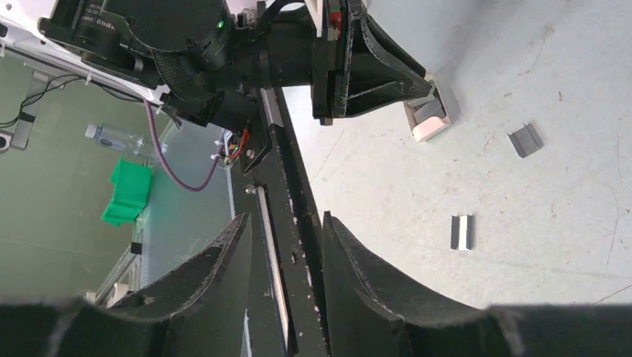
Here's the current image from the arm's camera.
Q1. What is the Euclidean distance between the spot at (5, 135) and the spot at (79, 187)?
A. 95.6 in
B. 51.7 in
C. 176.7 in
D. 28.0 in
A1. D

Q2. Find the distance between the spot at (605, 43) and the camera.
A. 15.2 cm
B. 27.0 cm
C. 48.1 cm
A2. B

